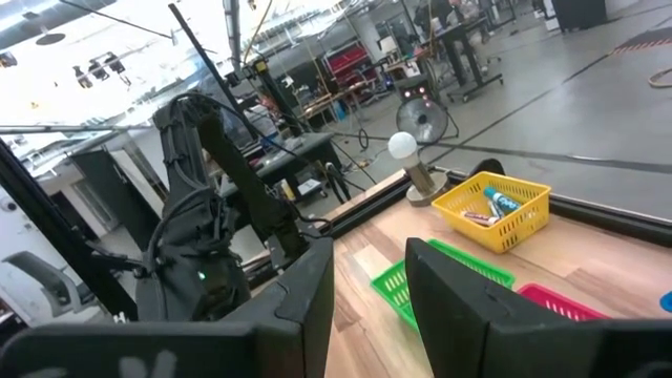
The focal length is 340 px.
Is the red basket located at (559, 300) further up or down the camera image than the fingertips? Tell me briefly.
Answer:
In the camera image, the red basket located at (559, 300) appears further down.
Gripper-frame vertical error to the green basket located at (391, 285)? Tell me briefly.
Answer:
It's 23 cm down.
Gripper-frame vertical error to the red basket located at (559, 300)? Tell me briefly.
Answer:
It's 15 cm down.
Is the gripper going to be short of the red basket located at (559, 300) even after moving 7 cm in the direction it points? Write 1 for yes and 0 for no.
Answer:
1
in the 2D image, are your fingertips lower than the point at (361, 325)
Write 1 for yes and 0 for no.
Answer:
0.
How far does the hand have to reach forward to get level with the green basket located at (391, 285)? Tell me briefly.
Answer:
Approximately 30 cm.
